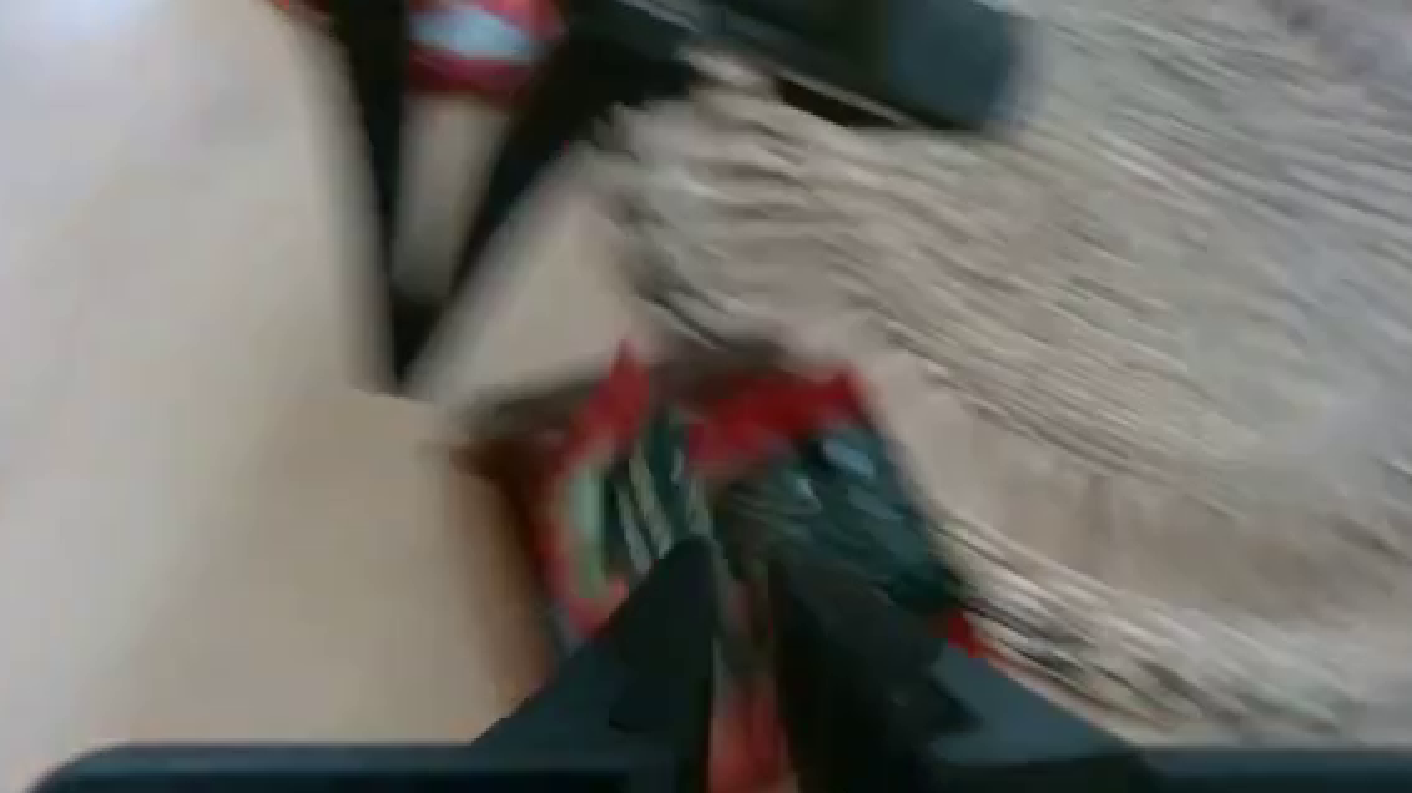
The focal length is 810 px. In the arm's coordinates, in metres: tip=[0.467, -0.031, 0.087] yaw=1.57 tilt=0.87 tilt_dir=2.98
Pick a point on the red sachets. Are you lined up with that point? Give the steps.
Red sachets: at (674, 499)
Going straight down, the gripper lands at: (619, 709)
Offset right in the picture ≈ 0.001 m
Offset up in the picture ≈ 0.028 m
Picture right, in the arm's axes = (cos(yaw), sin(yaw)) = (cos(1.57), sin(1.57)) = (0.001, 1.000)
Picture up, in the arm's axes = (-sin(yaw), cos(yaw)) = (-1.000, 0.001)
Move = offset right · picture right + offset up · picture up = 0.001 · (0.001, 1.000) + 0.028 · (-1.000, 0.001) = (-0.028, 0.001) m
Goal = tip + move = (0.467, -0.031) + (-0.028, 0.001) = (0.439, -0.030) m
Distance to move = √((-0.028)² + 0.001²) = 0.028 m
Lined up (within 0.02 m)? 0.028 ≥ 0.02, so no
